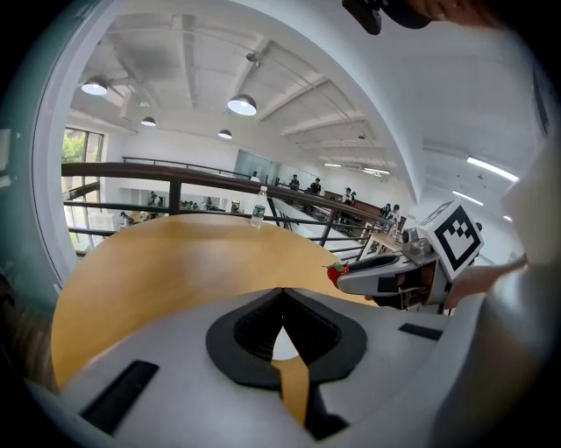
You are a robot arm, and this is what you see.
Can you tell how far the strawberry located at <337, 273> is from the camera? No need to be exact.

~17 cm.

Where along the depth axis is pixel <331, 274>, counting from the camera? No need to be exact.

~18 cm.

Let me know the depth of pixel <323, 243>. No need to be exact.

~139 cm.

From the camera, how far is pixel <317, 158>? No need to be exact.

~661 cm.

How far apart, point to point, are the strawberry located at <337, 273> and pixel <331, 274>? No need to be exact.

~1 cm.

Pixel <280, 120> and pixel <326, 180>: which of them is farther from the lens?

Pixel <326, 180>.

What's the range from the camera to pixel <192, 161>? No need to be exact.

~466 cm.

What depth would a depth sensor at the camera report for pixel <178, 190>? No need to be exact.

~59 cm.

